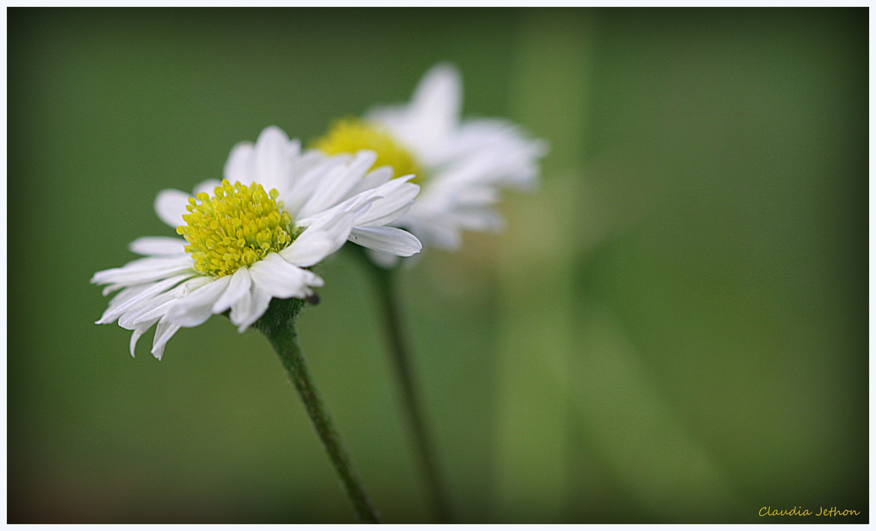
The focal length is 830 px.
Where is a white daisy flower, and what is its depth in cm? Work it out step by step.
Location: (254, 235)
Edge pixels: (99, 321), (411, 177)
Span in pixels = √((411 - 99)² + (321 - 177)²) = 344 px
Actual span ≈ 2.3 cm
Depth = focal length × actual span / span in pixels = 830 × 2.3 / 344 = 5.5 cm
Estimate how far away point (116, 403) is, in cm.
10.3
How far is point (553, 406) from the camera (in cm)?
9.6
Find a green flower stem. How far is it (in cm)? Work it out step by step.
Location: (407, 380)
Edge pixels: (360, 246), (447, 522)
Span in pixels = √((447 - 360)² + (522 - 246)²) = 289 px
Actual span ≈ 2.4 cm
Depth = focal length × actual span / span in pixels = 830 × 2.4 / 289 = 6.9 cm
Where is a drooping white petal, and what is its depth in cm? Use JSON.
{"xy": [144, 271], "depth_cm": 5.6}
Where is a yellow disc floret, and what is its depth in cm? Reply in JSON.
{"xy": [235, 228], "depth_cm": 5.4}
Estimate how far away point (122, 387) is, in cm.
10.4
